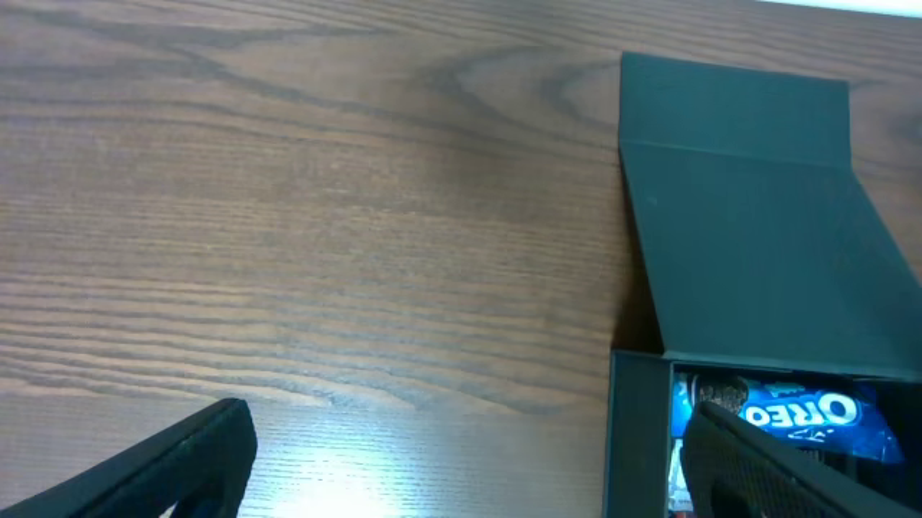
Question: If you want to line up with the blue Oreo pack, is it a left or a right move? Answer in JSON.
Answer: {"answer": "right"}

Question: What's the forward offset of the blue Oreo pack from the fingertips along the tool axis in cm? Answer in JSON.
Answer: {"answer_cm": 16.1}

